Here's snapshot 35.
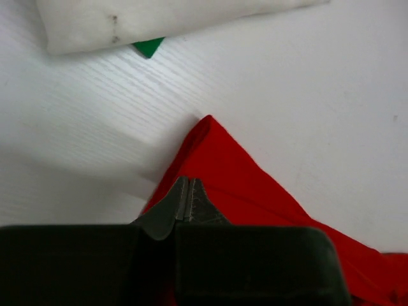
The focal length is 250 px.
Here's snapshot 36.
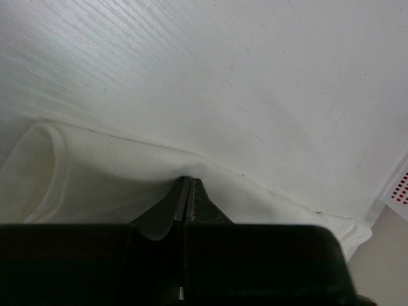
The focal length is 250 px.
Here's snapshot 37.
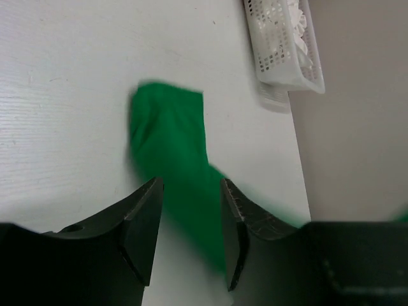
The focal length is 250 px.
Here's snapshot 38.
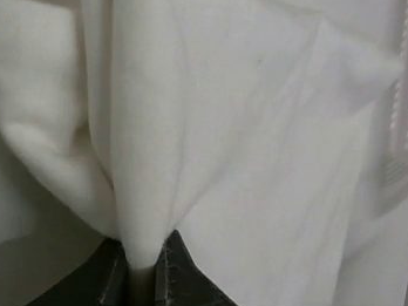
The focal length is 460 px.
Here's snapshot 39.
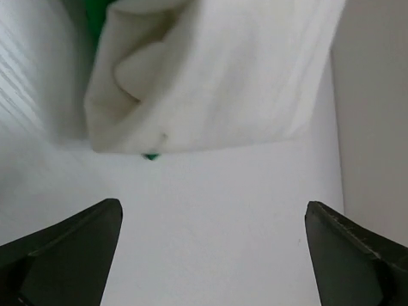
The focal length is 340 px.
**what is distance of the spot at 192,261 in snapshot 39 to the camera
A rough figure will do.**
280 mm from the camera.

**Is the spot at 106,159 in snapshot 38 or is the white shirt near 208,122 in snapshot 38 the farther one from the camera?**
The white shirt near 208,122 in snapshot 38 is farther.

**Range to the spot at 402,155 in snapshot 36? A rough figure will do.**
That's 527 mm.

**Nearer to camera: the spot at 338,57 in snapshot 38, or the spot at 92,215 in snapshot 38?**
Looks like the spot at 92,215 in snapshot 38.

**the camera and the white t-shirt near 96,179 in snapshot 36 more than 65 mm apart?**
yes

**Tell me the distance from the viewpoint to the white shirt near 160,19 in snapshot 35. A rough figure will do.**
It's about 141 mm away.

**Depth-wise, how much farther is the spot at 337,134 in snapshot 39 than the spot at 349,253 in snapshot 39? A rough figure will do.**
Estimated 434 mm.

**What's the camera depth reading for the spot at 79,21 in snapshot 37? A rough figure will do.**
Estimated at 247 mm.

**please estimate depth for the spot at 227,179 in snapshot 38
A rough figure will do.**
222 mm or so.

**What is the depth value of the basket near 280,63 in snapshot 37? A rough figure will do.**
Approximately 537 mm.

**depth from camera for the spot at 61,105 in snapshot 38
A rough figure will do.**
Approximately 128 mm.

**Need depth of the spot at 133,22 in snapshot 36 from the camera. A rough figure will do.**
Close to 95 mm.

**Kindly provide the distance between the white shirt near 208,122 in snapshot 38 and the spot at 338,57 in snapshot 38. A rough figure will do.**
approx 127 mm

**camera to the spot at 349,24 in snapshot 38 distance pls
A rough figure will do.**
The spot at 349,24 in snapshot 38 sits about 324 mm away.

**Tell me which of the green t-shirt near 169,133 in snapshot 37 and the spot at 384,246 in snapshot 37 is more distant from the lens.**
That would be the green t-shirt near 169,133 in snapshot 37.

